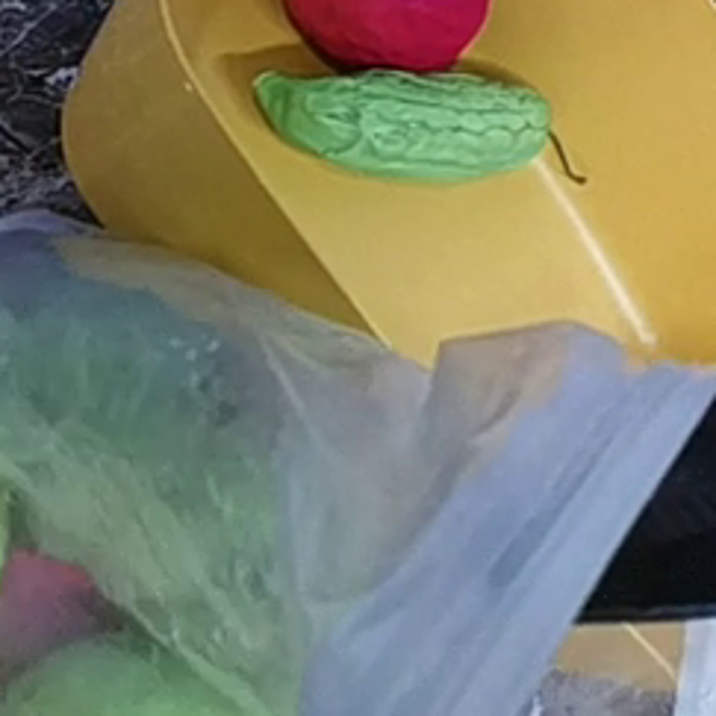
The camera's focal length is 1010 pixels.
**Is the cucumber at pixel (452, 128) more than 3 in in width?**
No.

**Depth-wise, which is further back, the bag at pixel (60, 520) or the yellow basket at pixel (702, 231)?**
The yellow basket.

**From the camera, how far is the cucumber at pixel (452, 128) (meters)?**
0.372 m.

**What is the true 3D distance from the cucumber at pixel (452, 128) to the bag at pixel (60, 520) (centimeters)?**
22.4 cm.

